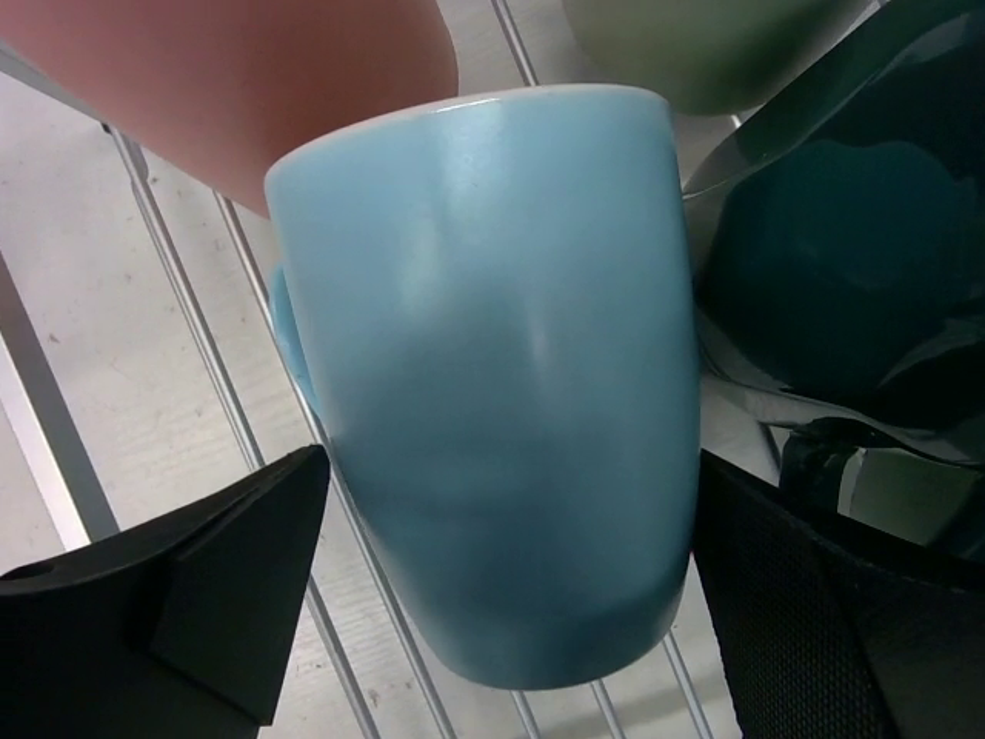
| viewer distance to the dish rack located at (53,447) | 13.1 centimeters |
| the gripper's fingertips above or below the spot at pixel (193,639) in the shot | above |
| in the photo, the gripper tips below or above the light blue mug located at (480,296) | below |
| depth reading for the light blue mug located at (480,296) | 9.0 centimeters |
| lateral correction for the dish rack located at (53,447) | left |
